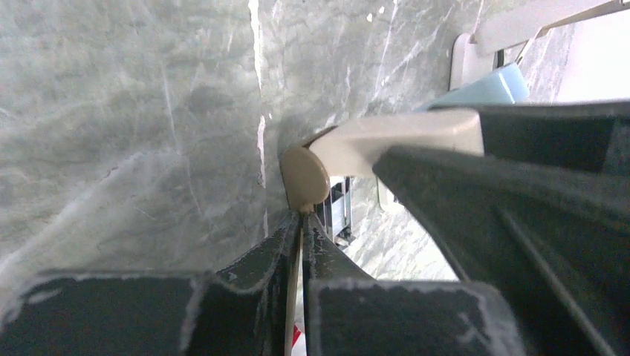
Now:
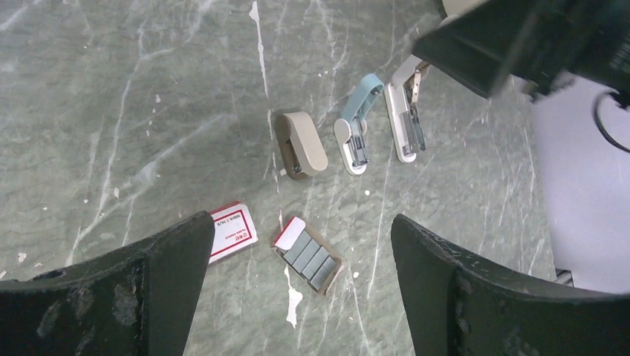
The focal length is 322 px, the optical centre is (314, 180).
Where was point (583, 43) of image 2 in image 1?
out of view
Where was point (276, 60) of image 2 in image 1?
out of view
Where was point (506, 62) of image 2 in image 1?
out of view
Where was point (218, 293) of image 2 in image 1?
out of view
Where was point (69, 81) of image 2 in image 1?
out of view
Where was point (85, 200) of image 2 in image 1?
out of view
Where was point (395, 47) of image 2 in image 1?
out of view
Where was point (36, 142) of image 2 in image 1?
out of view
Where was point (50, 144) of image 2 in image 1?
out of view
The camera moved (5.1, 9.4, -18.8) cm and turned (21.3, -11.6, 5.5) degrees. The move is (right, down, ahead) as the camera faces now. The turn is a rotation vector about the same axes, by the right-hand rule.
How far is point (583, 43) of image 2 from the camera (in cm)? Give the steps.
Match in image 1: out of view, so can't triangulate
Depth ≈ 18.6 cm
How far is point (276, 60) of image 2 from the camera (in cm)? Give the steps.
Match in image 1: out of view, so can't triangulate
Depth ≈ 33.1 cm
